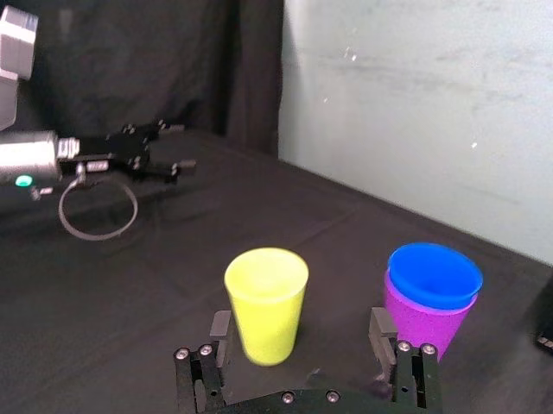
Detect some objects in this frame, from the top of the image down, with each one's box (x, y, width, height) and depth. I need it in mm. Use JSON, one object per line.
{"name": "blue cup", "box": [389, 242, 94, 68], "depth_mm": 280}
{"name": "yellow cup", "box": [225, 248, 83, 118], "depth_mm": 298}
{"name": "purple cup", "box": [385, 272, 92, 89], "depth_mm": 240}

